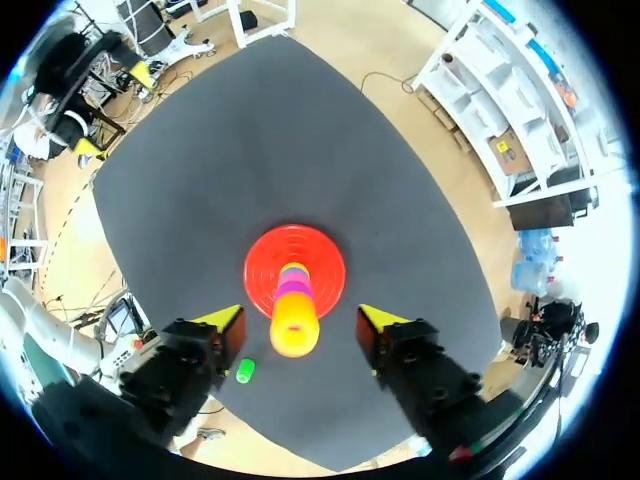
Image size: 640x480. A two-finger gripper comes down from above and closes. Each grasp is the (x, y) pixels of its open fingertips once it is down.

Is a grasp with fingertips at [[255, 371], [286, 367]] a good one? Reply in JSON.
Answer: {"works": false, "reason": "finger_hits_object"}

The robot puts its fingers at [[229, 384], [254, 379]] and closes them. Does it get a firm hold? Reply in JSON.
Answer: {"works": false, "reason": "slips"}

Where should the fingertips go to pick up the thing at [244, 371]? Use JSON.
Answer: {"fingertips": [[235, 372], [257, 366]]}

